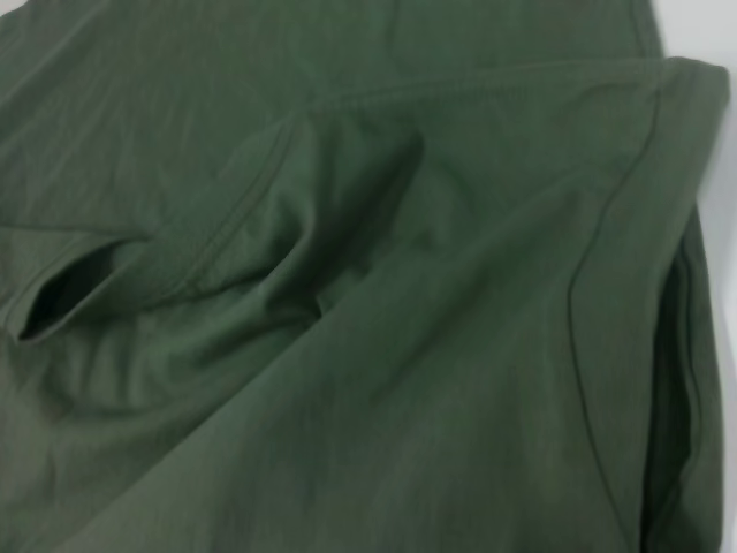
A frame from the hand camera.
| the point at (38,222) depth (from camera) (inches) | 16.2 |
| distance between the point at (326,35) and the point at (585,169) (inches) | 6.8 |
| farther item, the point at (585,169) vs the point at (245,47) | point at (245,47) |
| the point at (676,247) distance from lens (inches) | 9.8 |
| the point at (209,120) range from camera (inches) | 15.3 |
| the point at (326,35) camera distance (inches) | 14.9 |
| estimated 3D distance, the point at (38,222) to the point at (143,417) (inches) | 6.7 |
| the point at (143,417) depth from viewpoint (inches) | 12.1 |
